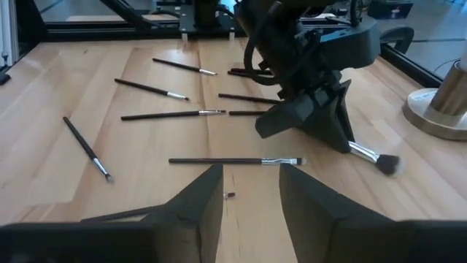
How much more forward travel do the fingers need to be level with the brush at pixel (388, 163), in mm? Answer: I'd say 141mm.
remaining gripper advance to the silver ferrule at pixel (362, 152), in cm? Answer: Approximately 16.1cm.
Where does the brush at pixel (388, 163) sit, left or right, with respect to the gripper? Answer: Hmm, right.
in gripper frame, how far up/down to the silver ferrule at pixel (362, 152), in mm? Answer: You'd move 66mm down.
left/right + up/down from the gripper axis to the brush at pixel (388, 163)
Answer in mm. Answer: The gripper should go 167mm right and 69mm down.
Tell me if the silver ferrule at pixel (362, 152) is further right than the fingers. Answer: Yes.
